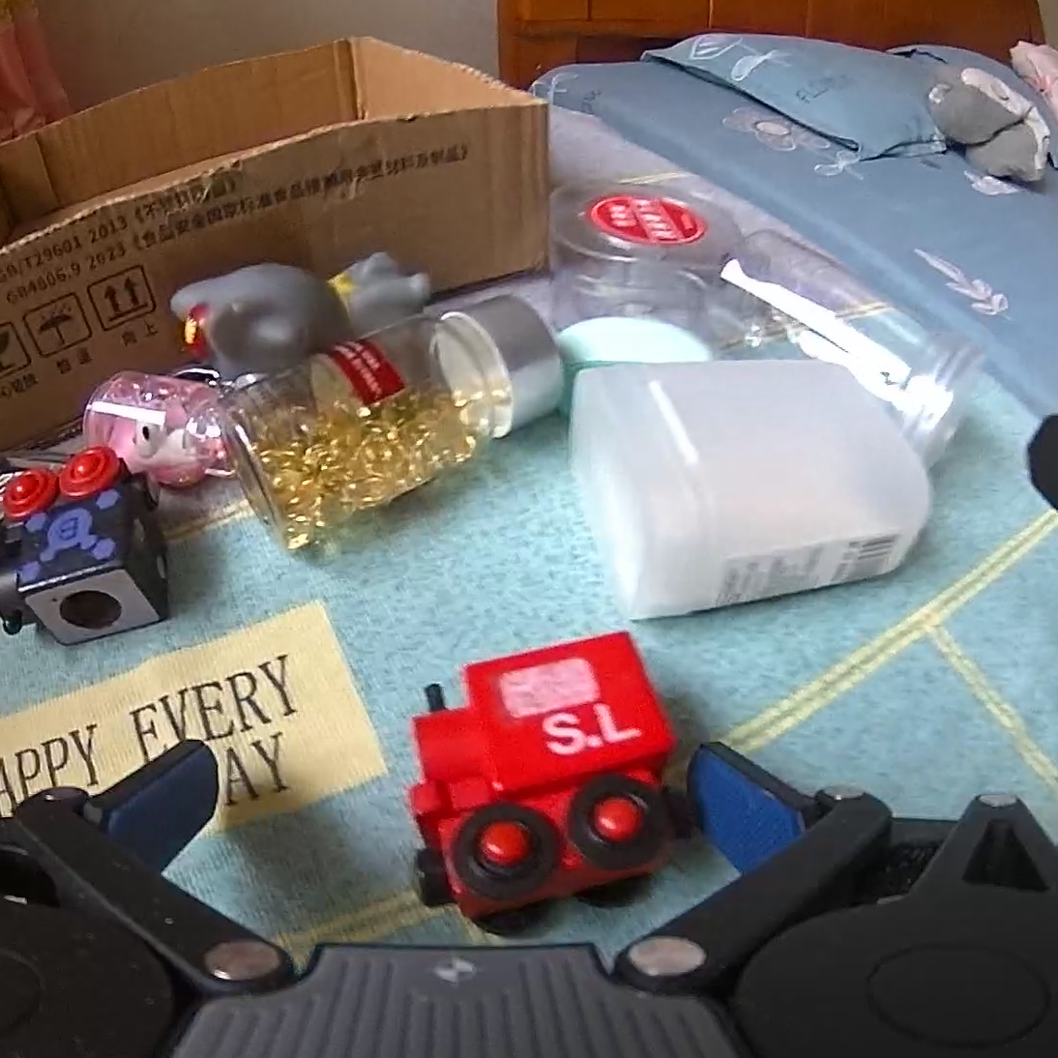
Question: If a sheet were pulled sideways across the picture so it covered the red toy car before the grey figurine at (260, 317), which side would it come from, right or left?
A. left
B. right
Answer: B

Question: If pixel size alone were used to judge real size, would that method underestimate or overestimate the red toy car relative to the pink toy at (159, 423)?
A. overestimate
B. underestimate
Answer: A

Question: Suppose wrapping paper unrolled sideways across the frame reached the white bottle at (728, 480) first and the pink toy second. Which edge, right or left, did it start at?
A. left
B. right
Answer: B

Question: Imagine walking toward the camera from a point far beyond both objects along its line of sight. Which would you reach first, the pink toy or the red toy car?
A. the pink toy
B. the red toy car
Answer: A

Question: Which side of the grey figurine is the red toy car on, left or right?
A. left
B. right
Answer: B

